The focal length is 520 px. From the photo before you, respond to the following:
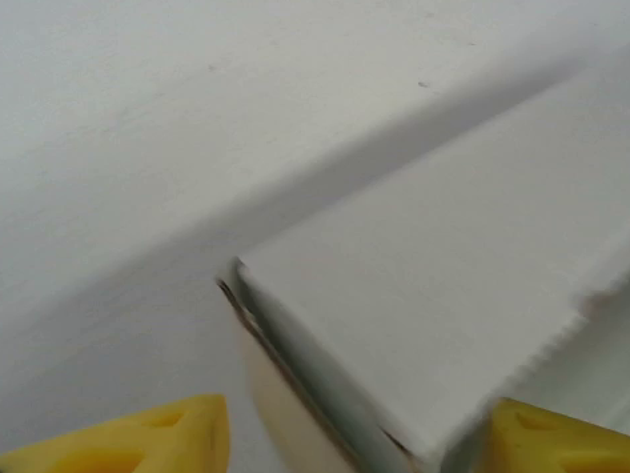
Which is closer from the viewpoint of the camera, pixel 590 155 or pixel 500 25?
pixel 590 155

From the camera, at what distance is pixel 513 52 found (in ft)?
0.85

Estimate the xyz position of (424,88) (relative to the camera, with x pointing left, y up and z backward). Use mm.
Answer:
(-51, 69, -240)

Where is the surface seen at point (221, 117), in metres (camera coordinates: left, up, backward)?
(0.039, 0.049, -0.219)

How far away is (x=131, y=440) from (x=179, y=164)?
0.472 ft

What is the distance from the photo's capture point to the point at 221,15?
10.02 inches

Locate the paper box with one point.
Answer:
[450, 293]

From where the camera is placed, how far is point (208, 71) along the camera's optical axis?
0.23m

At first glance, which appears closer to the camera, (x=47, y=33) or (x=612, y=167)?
(x=612, y=167)

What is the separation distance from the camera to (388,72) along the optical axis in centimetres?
24.4

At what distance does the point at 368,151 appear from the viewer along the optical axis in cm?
21.7

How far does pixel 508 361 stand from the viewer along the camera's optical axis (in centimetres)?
8.1

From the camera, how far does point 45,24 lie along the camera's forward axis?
24.0 centimetres

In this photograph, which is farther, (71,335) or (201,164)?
(201,164)

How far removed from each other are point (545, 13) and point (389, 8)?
0.295 feet

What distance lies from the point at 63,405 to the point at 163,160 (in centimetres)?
9.4

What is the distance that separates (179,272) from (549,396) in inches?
5.12

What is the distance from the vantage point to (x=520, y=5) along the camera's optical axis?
283 mm
